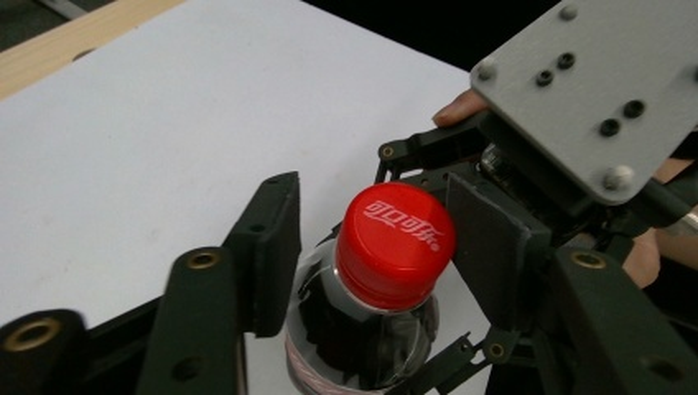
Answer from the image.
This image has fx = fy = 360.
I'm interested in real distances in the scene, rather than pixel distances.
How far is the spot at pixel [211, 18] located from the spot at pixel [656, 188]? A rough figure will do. 48 cm.
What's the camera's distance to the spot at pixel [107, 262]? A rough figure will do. 27 cm.
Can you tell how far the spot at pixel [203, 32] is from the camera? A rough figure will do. 43 cm.
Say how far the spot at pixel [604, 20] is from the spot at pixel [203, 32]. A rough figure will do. 44 cm.
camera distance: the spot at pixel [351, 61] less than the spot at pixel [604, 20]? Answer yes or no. No.
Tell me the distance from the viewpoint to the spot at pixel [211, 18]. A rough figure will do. 45 cm.
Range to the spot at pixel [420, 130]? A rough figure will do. 40 cm.
